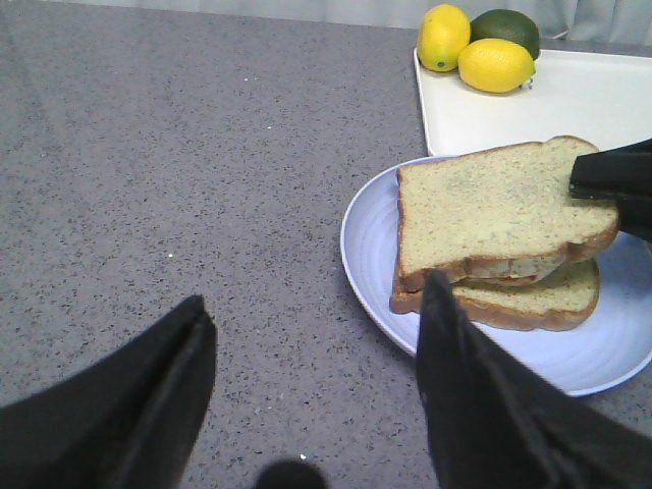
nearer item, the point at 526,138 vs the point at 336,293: the point at 336,293
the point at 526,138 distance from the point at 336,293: 29.2 centimeters
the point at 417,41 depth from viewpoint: 68.3 centimeters
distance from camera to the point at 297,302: 35.4 centimeters
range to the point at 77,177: 44.1 centimeters
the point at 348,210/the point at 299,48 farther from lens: the point at 299,48
